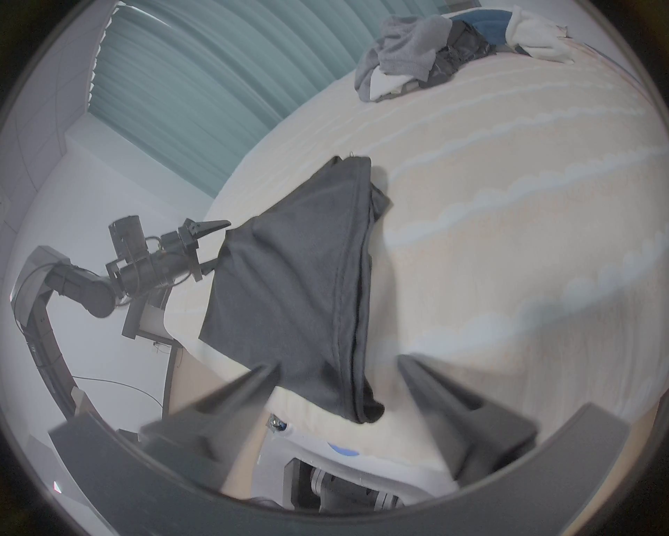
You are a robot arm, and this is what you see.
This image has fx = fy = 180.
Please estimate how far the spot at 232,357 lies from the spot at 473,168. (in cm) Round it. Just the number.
31

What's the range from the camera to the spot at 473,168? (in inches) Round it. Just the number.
4

